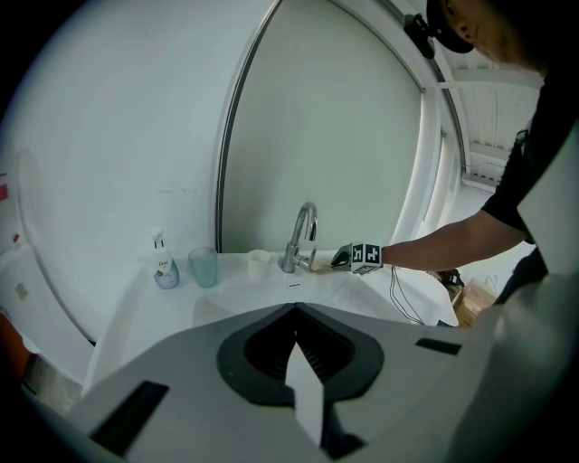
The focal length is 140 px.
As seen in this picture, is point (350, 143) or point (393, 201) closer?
point (350, 143)

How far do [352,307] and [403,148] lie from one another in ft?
4.264

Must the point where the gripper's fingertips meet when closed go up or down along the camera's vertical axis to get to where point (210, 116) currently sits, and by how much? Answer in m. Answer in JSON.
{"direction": "up", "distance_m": 0.364}

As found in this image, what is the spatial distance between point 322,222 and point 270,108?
61.5 cm

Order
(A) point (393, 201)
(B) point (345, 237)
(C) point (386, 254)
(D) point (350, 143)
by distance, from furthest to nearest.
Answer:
(A) point (393, 201) > (B) point (345, 237) > (D) point (350, 143) > (C) point (386, 254)

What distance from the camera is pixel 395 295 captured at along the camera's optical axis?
0.453 m

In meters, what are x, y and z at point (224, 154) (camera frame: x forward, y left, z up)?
(0.446, 0.250, 0.299)

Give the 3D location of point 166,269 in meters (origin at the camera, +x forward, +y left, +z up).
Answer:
(0.265, 0.311, -0.090)

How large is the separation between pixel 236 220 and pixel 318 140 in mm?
531

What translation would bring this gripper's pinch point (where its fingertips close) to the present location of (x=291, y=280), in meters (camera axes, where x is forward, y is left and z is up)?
(0.340, 0.005, -0.109)

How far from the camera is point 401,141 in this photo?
2.680 feet

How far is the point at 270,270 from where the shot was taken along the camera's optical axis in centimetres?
45.9

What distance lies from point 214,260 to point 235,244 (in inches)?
10.18

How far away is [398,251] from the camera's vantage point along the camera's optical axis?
34.3 centimetres

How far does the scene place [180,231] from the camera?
34.2cm

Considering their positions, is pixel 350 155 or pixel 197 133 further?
pixel 350 155

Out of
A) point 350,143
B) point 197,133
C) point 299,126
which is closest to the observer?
point 197,133

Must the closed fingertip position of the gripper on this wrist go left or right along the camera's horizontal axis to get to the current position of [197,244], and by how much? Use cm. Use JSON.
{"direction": "left", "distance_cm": 29.7}

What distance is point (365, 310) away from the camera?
45.6 centimetres

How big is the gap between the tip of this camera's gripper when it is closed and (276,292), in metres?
0.332

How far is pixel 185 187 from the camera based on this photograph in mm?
309

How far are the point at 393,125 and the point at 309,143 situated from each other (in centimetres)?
80.7

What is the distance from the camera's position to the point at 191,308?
10.55 inches

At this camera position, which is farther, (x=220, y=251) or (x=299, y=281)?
(x=220, y=251)

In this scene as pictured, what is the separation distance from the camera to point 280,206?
622 mm

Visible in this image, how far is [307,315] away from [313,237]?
22.0 cm

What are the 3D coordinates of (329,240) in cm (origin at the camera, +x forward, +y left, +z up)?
(84.2, -24.5, -4.4)
